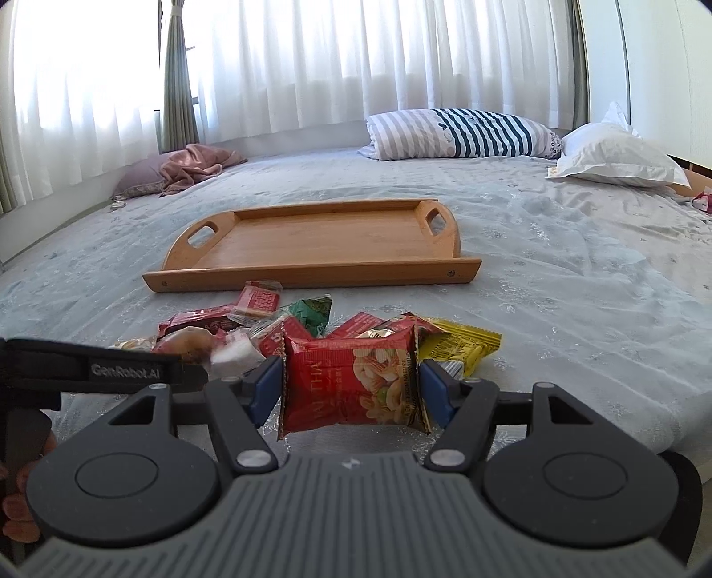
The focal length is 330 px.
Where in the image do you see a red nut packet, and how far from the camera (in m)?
[347,378], 0.134 m

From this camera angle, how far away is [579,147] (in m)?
0.814

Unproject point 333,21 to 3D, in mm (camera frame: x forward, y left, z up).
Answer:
(1367, 110, 1405)

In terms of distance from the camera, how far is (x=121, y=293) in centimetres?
34.6

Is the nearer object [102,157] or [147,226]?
[147,226]

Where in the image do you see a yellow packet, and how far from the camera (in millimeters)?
(459, 347), 210 millimeters

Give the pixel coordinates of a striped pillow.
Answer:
(459, 132)

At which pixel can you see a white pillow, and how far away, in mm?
(619, 155), 718 mm

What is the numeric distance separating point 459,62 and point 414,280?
67.21 inches

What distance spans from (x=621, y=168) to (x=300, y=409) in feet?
3.633

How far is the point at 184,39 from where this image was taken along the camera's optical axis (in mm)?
1305

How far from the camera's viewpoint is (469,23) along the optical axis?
1.310 meters

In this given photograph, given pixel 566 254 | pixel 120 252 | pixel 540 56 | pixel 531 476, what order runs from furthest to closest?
pixel 540 56 > pixel 120 252 > pixel 566 254 > pixel 531 476

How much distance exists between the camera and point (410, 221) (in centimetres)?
47.8

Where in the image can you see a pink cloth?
(191, 166)

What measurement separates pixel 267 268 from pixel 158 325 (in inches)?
5.01

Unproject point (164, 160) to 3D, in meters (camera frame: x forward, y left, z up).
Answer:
(1.201, 0.818, 0.536)

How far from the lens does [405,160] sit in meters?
1.208

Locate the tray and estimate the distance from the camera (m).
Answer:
(311,273), 0.325 m

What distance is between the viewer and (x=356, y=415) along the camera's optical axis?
0.428 feet

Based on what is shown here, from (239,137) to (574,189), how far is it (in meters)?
1.693

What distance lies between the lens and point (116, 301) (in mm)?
328
